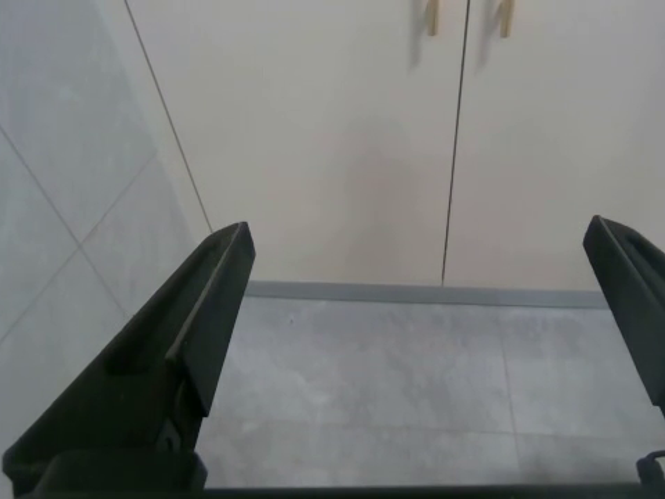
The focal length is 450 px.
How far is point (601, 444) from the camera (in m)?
0.794
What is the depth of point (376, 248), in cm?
82.1
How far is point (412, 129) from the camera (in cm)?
65.1
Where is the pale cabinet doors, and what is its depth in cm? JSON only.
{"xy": [348, 140], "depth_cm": 66.7}
